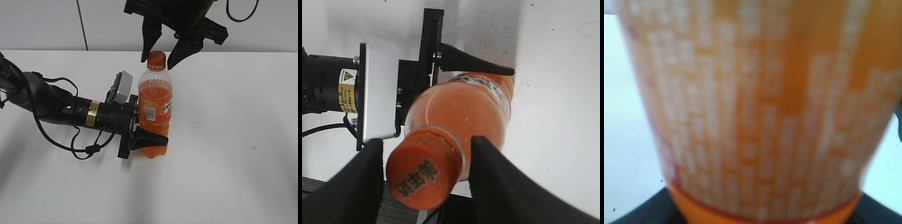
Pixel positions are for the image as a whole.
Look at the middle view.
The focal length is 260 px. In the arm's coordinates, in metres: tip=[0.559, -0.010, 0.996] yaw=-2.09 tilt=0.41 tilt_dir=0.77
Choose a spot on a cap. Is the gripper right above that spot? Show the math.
Cap: at (420, 172)
Going straight down, the gripper lands at: (427, 156)
Error right in the image ≈ 0.004 m
Error up in the image ≈ 0.003 m
Image right, in the arm's axes = (cos(yaw), sin(yaw)) = (cos(-2.09), sin(-2.09)) = (-0.496, -0.868)
Image up, in the arm's axes = (-sin(yaw), cos(yaw)) = (0.868, -0.496)
Move = error right * image right + error up * image up = 0.004 * (-0.496, -0.868) + 0.003 * (0.868, -0.496) = (0.001, -0.005) m
New position = tip + move = (0.559, -0.010) + (0.001, -0.005) = (0.560, -0.015) m
Distance to move = sqrt(0.001^2 + (-0.005)^2) = 0.005 m
Lined up (within 0.02 m)? 0.005 < 0.02, so yes
